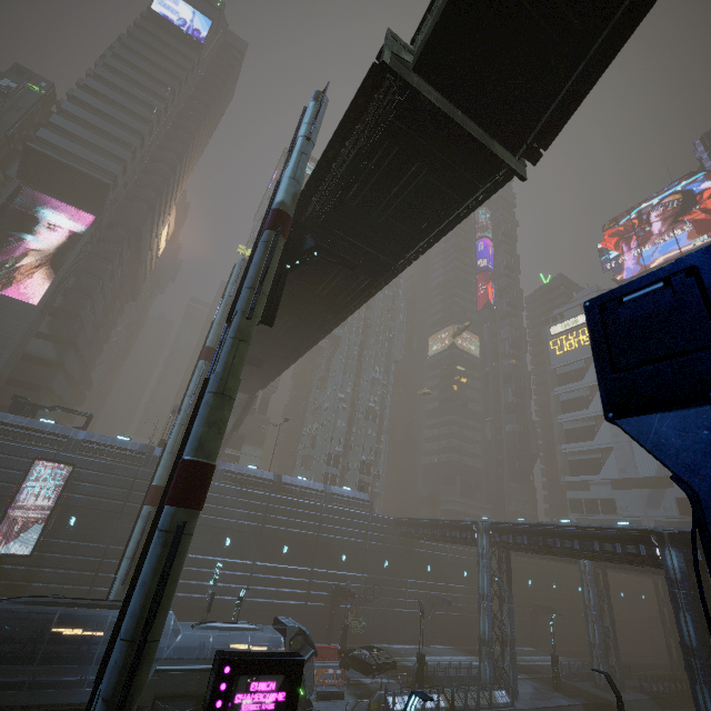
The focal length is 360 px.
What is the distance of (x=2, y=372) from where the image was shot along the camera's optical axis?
37.9 m

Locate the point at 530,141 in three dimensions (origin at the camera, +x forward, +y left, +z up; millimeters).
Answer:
(10922, -5376, 6570)

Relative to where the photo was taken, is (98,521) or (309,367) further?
(309,367)

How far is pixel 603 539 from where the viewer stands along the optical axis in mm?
23484

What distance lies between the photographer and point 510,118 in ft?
34.8

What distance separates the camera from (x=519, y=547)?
28.5 meters

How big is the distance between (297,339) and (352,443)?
40165 millimetres

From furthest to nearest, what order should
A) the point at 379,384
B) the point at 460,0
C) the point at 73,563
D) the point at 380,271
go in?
the point at 379,384 > the point at 73,563 > the point at 380,271 > the point at 460,0

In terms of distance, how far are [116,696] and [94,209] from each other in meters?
55.9

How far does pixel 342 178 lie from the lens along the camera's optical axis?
12.5m

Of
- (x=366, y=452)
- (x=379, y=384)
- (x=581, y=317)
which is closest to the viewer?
(x=366, y=452)

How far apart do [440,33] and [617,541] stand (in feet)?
94.0

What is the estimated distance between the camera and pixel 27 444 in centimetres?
2803

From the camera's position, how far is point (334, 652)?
97.0 ft

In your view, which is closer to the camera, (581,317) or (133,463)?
(133,463)

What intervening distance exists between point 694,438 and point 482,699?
34.0 m

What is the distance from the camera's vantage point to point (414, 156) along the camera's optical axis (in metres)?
11.5

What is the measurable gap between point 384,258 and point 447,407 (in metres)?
64.6

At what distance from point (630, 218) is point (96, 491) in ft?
320

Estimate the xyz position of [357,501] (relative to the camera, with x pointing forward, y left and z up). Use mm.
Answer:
(40719, -191, -16733)

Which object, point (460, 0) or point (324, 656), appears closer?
point (460, 0)

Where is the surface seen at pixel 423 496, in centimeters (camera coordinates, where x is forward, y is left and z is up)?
(7044, -1354, -2784)

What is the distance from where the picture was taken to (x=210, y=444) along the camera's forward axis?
29.9 ft
